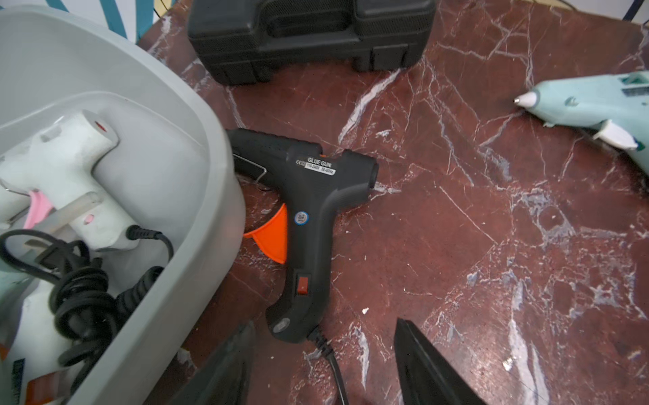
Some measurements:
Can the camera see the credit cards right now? no
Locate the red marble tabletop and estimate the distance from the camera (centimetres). 491,245, 18.3 cm
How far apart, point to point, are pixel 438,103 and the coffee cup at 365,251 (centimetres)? can't see any coffee cup
